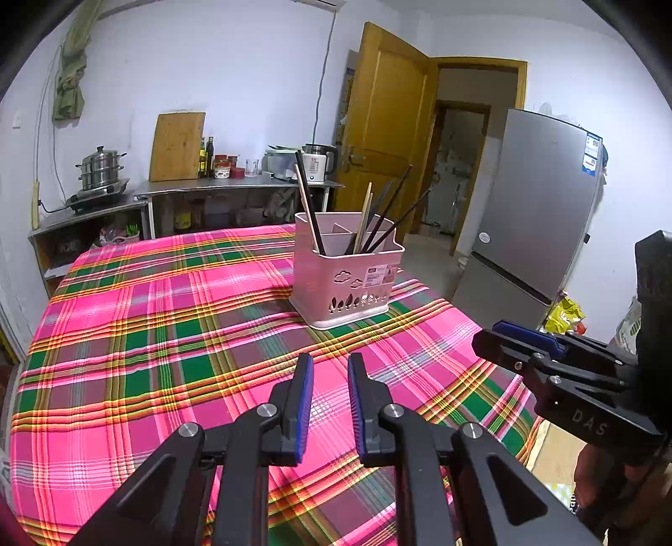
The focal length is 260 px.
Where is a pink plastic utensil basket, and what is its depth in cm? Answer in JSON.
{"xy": [337, 289], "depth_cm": 34.2}
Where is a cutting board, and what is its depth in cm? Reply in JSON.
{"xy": [178, 133], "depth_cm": 112.4}
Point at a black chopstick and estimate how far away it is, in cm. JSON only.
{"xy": [311, 211], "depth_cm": 30.2}
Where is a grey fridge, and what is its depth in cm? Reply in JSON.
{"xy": [530, 237], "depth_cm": 86.0}
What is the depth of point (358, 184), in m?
1.66
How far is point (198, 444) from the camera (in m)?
0.06
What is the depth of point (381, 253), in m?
0.35
